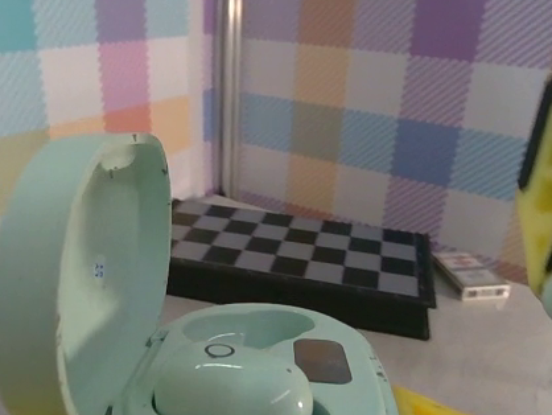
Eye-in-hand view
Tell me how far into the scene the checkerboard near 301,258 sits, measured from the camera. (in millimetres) 605
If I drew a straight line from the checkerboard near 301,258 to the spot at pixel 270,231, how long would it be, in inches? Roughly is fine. 3
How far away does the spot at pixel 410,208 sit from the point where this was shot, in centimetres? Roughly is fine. 80
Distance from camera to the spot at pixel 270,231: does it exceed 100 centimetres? No.
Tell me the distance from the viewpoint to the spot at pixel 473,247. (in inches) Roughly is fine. 30
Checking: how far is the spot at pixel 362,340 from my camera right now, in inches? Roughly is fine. 4
